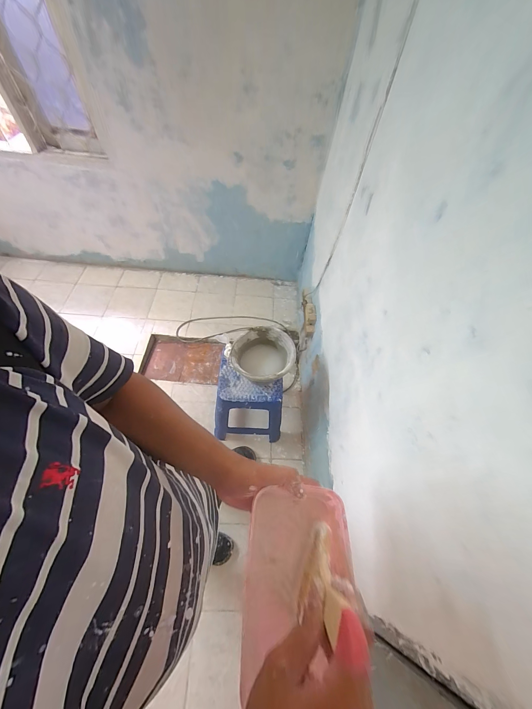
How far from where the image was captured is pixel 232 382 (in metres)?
1.136

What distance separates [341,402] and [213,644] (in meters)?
1.086

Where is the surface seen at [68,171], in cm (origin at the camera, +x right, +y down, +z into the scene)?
(-107.2, -99.4, 142.3)

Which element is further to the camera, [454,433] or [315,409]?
[315,409]

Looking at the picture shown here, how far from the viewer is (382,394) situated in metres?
0.661

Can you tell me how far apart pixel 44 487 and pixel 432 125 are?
2.773 ft

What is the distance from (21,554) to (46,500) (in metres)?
0.027

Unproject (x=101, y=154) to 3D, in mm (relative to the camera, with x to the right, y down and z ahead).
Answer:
(-893, -1085, 1417)

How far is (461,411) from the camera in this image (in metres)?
0.397

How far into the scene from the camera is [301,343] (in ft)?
5.742

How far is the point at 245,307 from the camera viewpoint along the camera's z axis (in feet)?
6.455

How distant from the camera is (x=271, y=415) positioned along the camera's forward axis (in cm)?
120.8

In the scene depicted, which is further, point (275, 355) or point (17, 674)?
point (275, 355)

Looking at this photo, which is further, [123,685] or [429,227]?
[429,227]

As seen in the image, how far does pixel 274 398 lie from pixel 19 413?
3.198 ft

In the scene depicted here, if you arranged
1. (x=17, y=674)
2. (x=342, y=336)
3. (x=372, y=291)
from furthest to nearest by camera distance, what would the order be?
(x=342, y=336) → (x=372, y=291) → (x=17, y=674)

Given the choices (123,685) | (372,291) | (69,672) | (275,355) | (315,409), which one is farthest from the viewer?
(315,409)

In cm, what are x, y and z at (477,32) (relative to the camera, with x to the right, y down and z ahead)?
(33.8, -51.6, 41.9)

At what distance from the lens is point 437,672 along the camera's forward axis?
1.375 feet

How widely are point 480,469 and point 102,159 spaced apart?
2.025m

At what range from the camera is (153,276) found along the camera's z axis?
2029mm

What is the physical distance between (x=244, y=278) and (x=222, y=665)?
2.139 meters

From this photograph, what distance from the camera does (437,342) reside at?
18.50 inches
